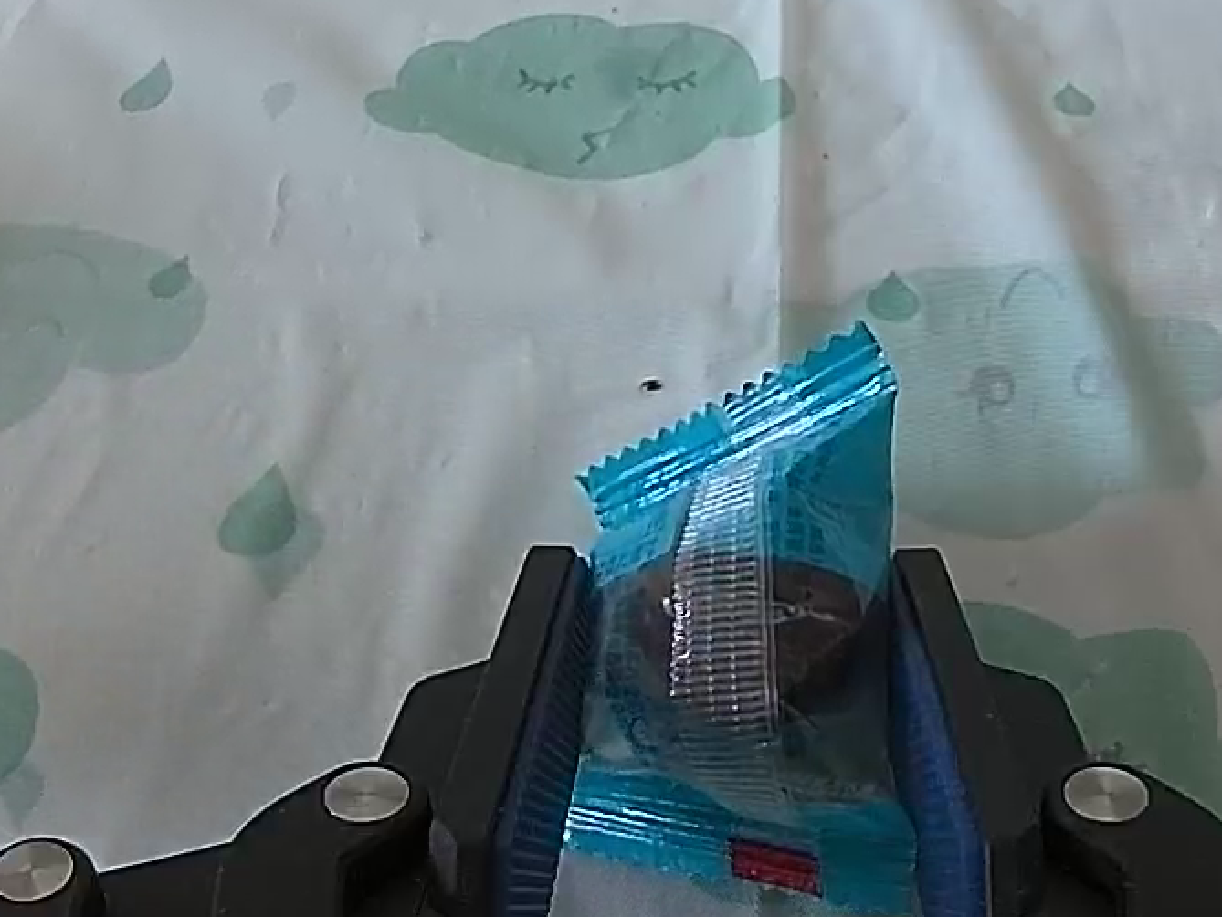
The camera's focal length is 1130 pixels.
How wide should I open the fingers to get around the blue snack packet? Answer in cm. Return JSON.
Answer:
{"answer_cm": 2.7}
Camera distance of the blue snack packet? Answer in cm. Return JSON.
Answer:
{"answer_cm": 9.6}
